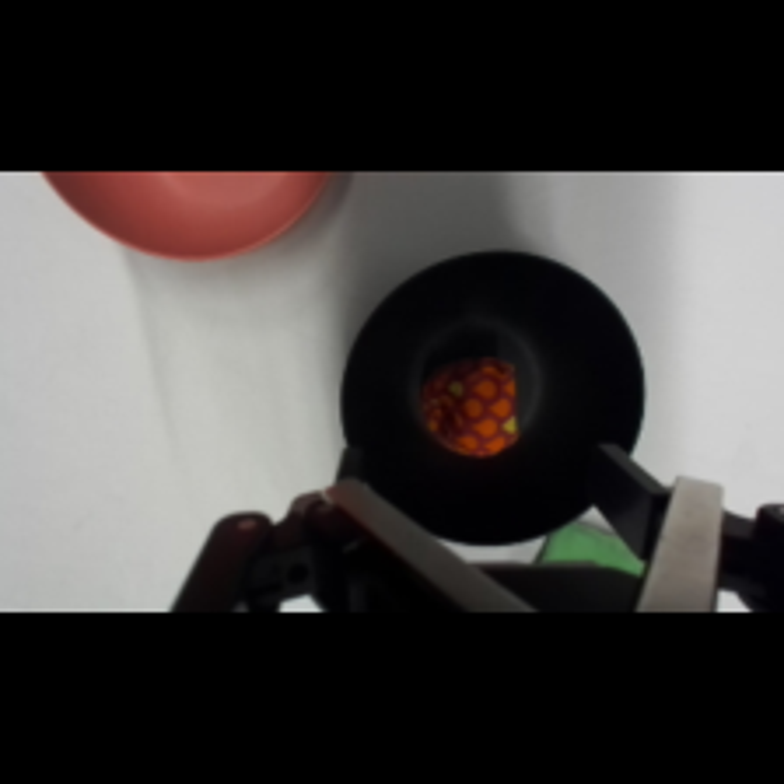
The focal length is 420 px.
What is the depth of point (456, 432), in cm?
28.6
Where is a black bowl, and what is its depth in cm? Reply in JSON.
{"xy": [390, 351], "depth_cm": 27.7}
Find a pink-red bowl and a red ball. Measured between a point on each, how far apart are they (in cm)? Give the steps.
Pink-red bowl: at (194, 208), depth ≈ 27.9 cm
Red ball: at (470, 404), depth ≈ 28.1 cm
Offset in the image plane ≈ 22.4 cm
Depth offset = 28.1 − 27.9 = 0.2 cm
Distance = √(offset in the image plane² + depth offset²) = √(22.4² + 0.2²) = 22.4 cm
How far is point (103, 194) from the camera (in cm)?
25.2
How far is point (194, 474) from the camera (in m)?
0.315
